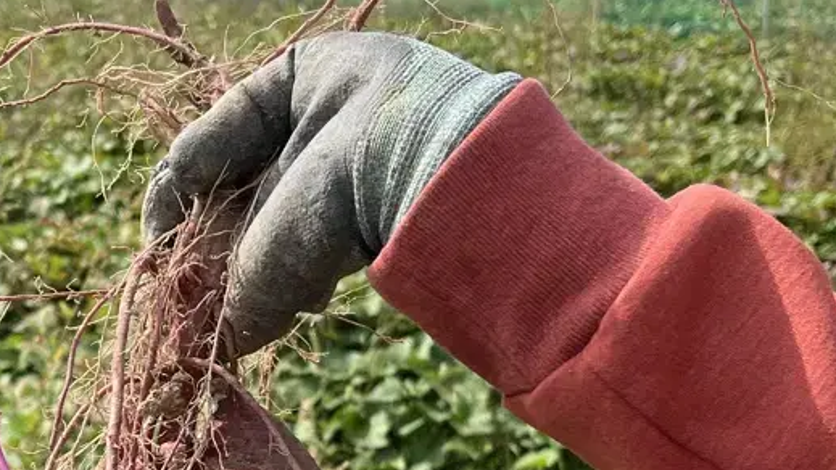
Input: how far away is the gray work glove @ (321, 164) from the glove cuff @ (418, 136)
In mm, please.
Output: 38 millimeters
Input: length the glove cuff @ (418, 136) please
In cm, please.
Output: 6.8 centimeters
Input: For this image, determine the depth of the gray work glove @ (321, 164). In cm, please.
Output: 54.6 centimeters
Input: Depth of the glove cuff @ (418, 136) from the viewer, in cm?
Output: 52.7 centimeters
